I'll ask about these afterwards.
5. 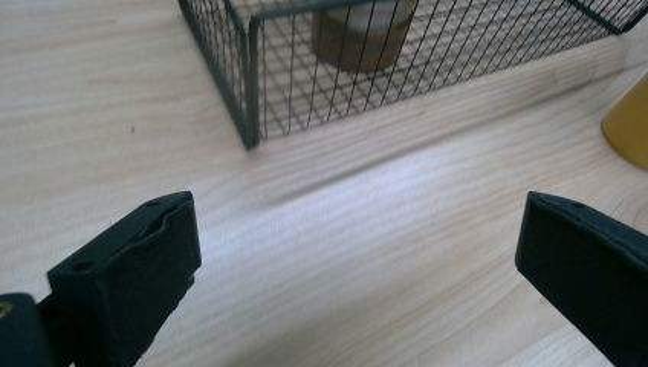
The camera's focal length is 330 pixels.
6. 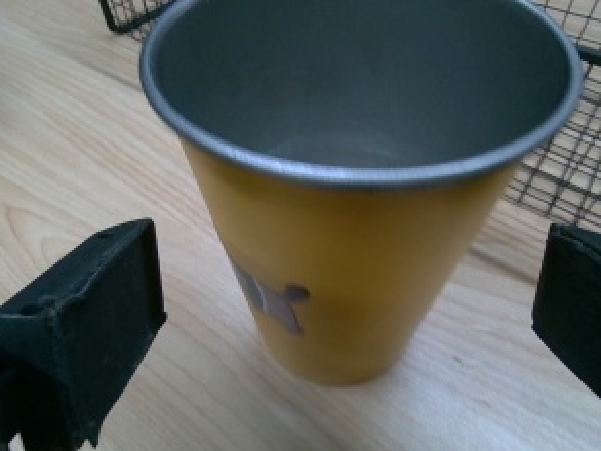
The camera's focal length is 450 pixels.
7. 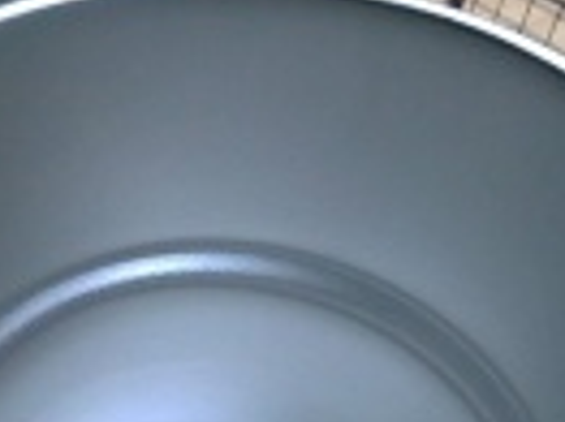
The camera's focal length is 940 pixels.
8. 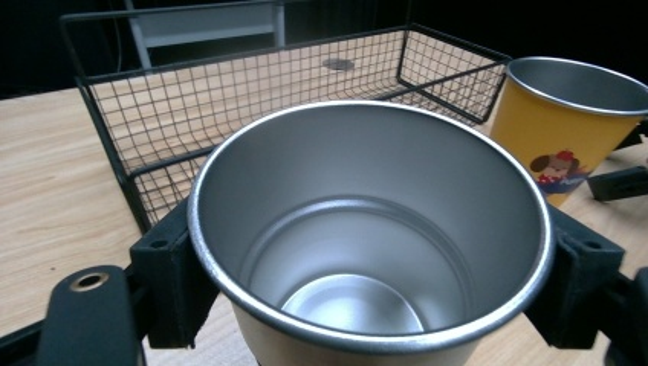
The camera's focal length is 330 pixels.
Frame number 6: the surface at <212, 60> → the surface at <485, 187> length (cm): 7.4
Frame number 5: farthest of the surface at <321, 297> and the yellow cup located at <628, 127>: yellow cup located at <628, 127>
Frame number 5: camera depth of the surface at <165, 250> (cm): 7.1
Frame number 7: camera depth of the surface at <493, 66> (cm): 9.1
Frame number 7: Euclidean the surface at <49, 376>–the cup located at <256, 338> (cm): 2.5
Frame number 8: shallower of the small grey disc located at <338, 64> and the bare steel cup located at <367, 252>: bare steel cup
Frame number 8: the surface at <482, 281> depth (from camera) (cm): 8.2
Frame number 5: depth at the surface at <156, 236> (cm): 6.8
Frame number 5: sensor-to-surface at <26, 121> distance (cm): 18.0
